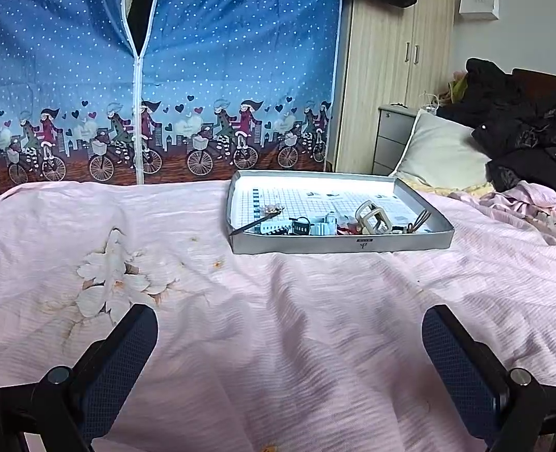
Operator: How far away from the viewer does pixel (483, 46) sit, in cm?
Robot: Maybe 119.9 centimetres.
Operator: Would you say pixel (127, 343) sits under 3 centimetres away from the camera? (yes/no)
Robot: no
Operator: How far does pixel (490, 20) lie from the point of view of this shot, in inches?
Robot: 43.7 inches from the camera.
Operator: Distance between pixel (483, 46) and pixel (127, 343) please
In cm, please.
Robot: That's roughly 184.5 centimetres.
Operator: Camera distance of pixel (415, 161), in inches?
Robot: 37.4 inches, roughly.
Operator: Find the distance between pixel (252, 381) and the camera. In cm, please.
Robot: It's about 22.9 centimetres away.
